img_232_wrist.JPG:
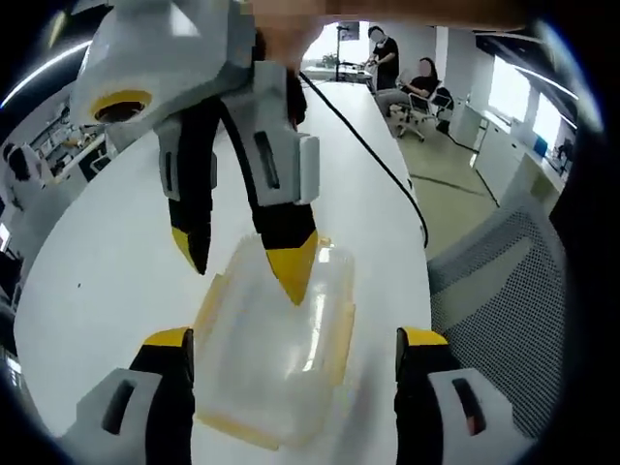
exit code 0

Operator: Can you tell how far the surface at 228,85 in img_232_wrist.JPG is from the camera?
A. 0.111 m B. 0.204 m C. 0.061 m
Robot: C.
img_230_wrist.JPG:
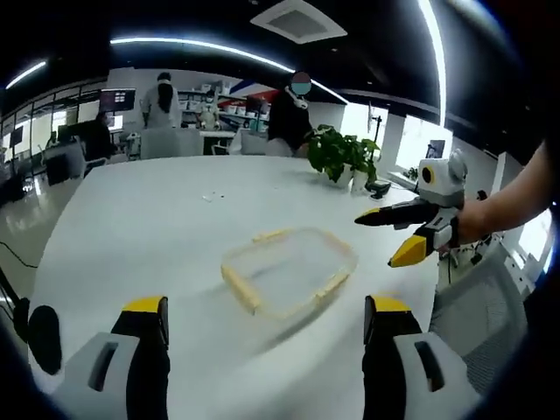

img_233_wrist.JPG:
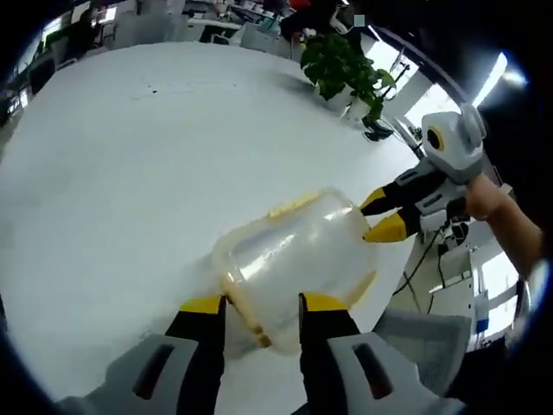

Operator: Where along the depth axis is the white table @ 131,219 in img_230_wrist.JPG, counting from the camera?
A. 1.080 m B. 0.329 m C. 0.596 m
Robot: B.
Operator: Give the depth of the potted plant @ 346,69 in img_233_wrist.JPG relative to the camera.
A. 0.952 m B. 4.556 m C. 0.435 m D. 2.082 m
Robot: C.
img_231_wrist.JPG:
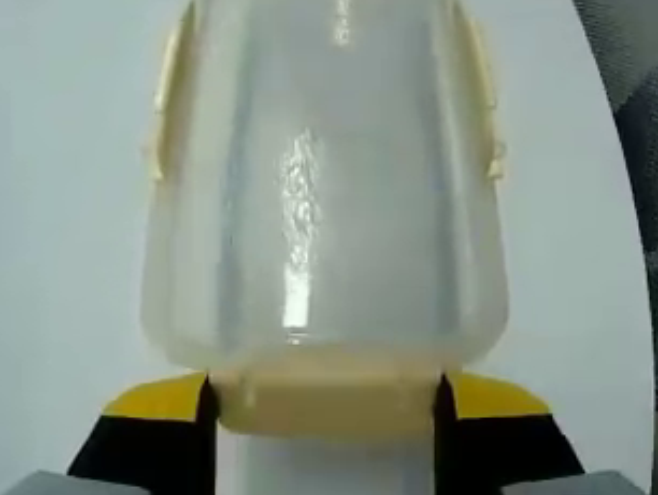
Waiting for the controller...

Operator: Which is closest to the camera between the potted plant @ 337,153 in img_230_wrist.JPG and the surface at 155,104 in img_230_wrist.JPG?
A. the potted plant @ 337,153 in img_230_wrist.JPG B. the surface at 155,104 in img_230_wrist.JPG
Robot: A.
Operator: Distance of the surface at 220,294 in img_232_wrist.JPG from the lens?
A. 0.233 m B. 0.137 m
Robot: A.
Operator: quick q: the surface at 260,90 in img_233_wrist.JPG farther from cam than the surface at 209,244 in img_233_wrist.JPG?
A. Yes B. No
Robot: A.
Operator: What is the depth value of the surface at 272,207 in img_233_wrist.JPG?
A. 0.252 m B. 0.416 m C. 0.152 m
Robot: A.
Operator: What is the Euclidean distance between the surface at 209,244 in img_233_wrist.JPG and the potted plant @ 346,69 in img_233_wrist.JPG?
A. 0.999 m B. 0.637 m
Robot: B.
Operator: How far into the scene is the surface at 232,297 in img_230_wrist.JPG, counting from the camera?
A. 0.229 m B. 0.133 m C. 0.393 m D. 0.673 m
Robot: A.
